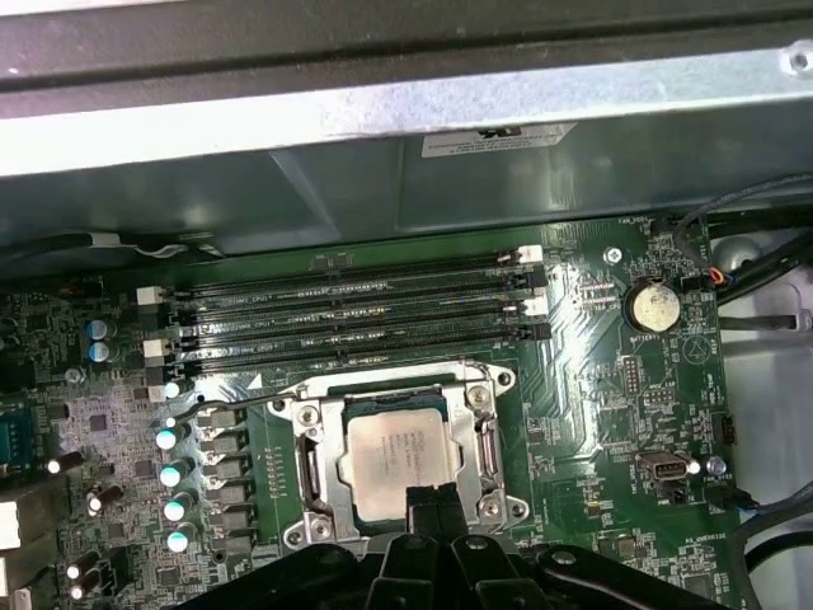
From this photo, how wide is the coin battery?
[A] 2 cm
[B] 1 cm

A

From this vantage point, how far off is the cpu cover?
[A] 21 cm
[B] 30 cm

A

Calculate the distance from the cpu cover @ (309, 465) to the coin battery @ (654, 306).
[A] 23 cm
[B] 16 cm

B

